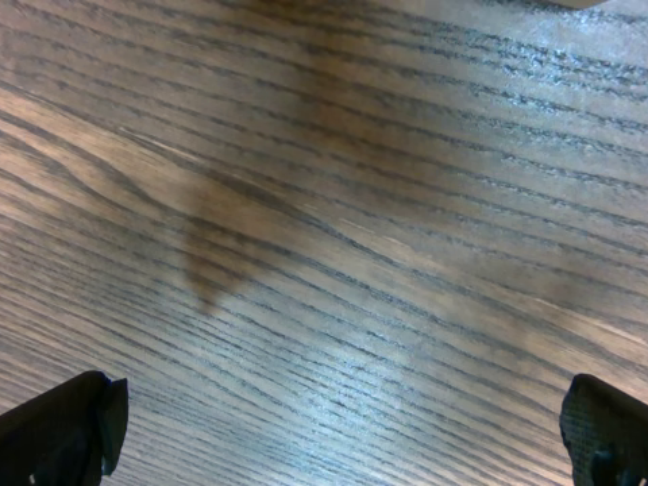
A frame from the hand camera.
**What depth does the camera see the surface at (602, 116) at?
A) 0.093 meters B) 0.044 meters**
A)

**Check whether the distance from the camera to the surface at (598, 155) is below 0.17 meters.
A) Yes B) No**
A)

